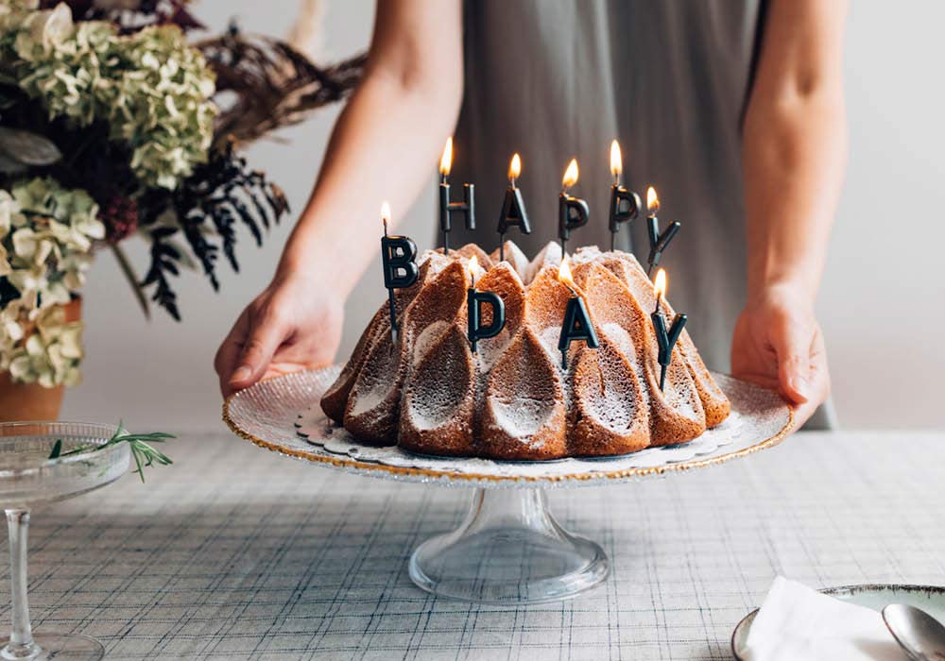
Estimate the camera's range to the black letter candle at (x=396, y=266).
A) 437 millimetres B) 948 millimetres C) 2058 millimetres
B)
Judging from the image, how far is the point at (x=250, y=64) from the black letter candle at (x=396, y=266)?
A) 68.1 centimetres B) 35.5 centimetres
B)
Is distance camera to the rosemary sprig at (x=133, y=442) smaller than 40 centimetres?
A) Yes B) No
B)
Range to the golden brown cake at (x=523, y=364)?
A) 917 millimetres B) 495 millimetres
A)
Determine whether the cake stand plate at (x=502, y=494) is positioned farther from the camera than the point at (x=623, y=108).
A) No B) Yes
A)
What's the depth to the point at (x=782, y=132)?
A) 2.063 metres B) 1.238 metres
B)
